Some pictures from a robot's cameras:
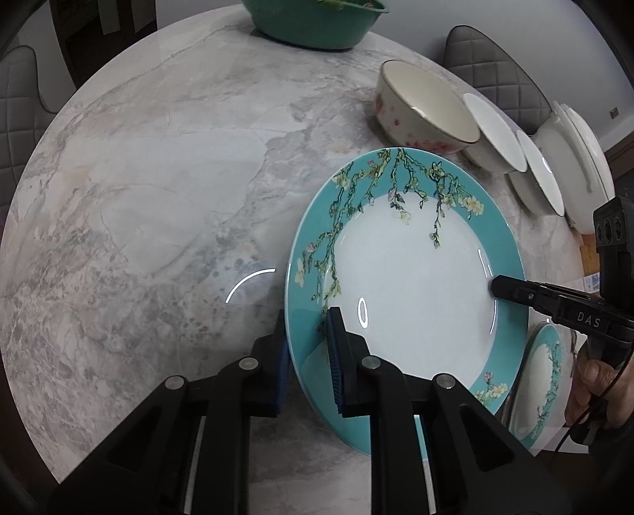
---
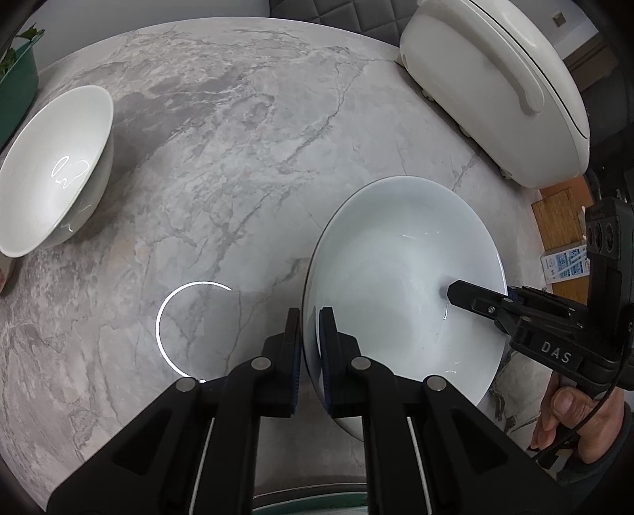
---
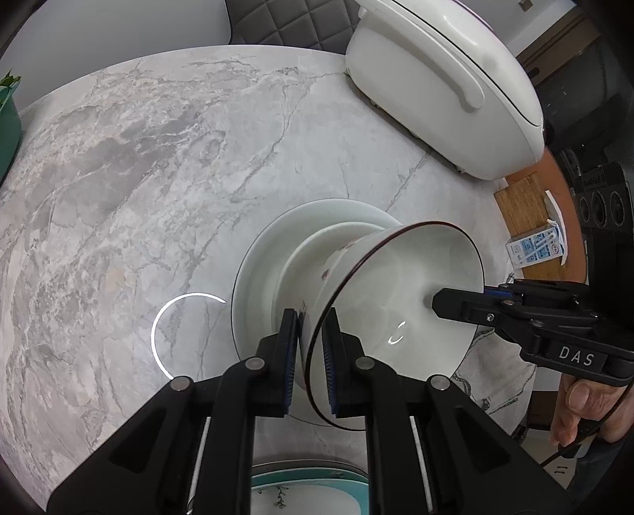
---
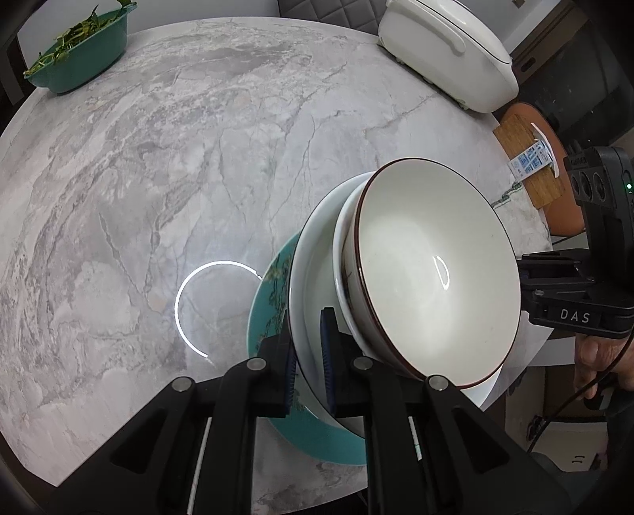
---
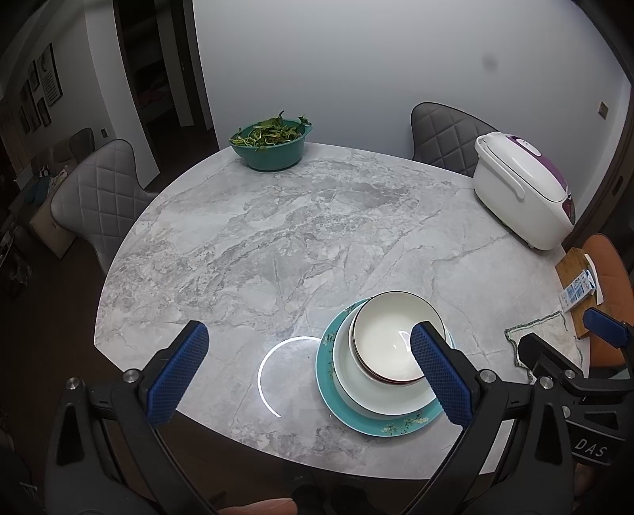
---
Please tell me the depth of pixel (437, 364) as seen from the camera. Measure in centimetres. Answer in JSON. {"value_cm": 8.3}
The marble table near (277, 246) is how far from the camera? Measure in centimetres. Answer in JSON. {"value_cm": 48.4}
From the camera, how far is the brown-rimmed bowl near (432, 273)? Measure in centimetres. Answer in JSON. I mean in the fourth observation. {"value_cm": 14.6}
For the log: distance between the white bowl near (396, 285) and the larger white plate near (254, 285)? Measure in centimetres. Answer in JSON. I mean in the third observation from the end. {"value_cm": 9.2}
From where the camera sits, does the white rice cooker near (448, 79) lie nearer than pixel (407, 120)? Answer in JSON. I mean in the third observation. {"value": true}
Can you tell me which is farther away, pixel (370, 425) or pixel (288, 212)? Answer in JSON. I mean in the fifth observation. {"value": "pixel (288, 212)"}
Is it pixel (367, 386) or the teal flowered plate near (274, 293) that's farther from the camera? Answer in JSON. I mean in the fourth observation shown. {"value": "teal flowered plate near (274, 293)"}
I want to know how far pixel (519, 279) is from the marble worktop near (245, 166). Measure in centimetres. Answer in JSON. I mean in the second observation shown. {"value_cm": 36.2}
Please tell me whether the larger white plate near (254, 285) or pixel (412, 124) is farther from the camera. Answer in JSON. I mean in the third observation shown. {"value": "pixel (412, 124)"}
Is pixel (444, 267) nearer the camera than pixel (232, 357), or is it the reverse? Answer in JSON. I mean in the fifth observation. {"value": "pixel (232, 357)"}
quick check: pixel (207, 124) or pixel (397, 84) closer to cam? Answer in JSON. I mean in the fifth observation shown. {"value": "pixel (397, 84)"}
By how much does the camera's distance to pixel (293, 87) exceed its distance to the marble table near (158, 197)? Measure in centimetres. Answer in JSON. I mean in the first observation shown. {"value_cm": 5.5}
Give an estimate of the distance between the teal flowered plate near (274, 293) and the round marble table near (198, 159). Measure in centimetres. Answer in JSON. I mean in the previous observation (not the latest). {"value_cm": 15.8}
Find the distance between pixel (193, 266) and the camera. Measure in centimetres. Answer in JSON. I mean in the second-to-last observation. {"value_cm": 18.6}
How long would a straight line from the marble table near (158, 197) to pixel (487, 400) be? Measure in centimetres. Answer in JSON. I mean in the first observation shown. {"value_cm": 28.7}
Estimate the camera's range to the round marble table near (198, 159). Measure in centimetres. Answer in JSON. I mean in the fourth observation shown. {"value_cm": 21.2}
